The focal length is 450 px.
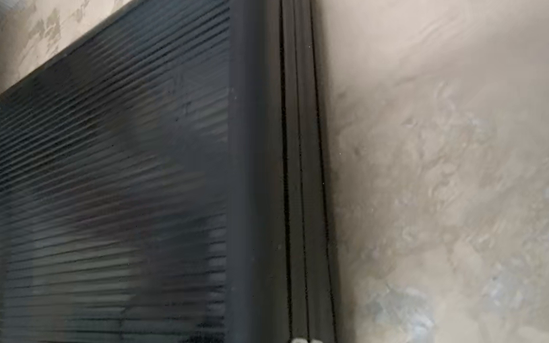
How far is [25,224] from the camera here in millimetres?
286

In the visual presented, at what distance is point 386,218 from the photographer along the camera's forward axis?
0.218 meters

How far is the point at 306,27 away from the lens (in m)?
0.244

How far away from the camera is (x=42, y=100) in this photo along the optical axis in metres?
0.319

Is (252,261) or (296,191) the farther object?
(296,191)

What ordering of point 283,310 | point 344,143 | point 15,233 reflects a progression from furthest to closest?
point 15,233 → point 344,143 → point 283,310

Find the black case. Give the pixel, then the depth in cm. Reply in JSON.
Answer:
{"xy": [103, 175], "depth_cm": 24.9}

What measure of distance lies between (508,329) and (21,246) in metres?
0.267

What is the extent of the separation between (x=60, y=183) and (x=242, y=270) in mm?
157

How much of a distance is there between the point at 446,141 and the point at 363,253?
5.8 centimetres

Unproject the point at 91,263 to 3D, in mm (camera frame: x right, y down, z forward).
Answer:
(-99, 46, 233)

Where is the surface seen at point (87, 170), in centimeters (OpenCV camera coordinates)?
(-11.4, -0.1, 26.0)

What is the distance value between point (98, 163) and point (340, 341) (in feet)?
0.515

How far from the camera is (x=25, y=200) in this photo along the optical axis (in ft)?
0.970

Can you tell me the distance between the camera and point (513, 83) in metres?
0.202

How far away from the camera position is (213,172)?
0.202 m

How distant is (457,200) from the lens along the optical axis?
8.02 inches

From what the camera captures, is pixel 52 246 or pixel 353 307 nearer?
pixel 353 307
